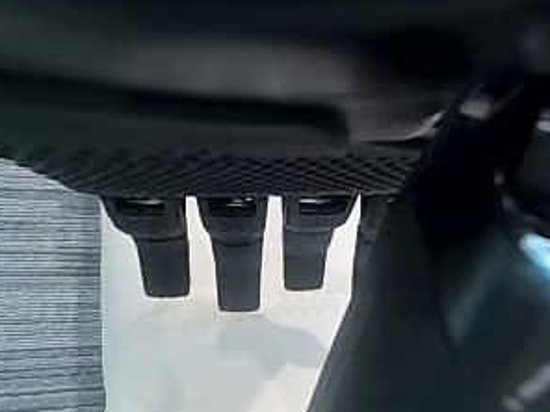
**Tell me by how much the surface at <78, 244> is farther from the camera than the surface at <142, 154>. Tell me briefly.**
Just about 25.4 inches.

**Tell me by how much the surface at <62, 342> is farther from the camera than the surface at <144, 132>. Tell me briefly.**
Just about 24.0 inches.

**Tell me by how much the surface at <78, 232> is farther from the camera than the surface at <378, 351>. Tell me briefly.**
Just about 25.5 inches.

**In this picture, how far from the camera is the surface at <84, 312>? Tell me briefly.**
Roughly 27.3 inches.

